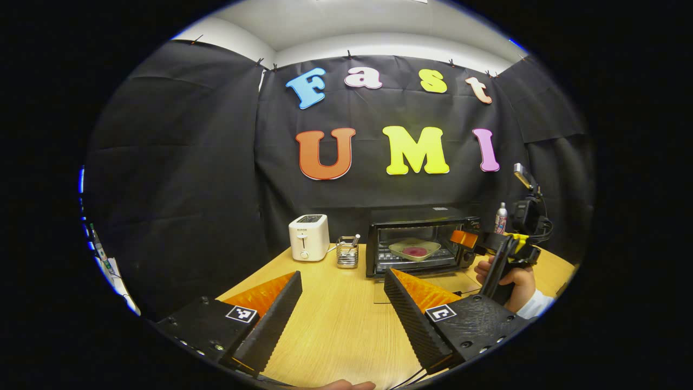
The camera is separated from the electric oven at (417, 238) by 561 millimeters.
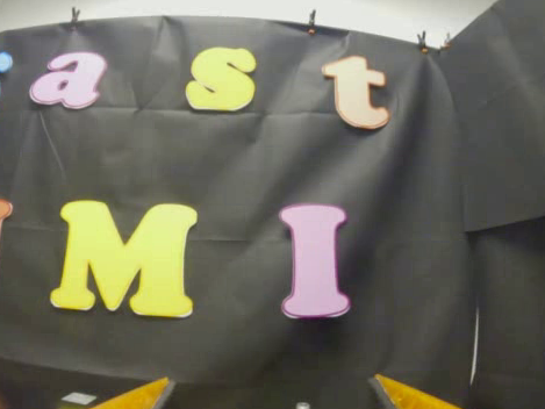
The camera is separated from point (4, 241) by 780 millimeters.
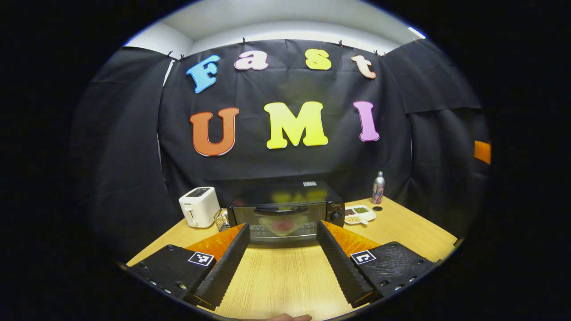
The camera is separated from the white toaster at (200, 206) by 467 millimeters.
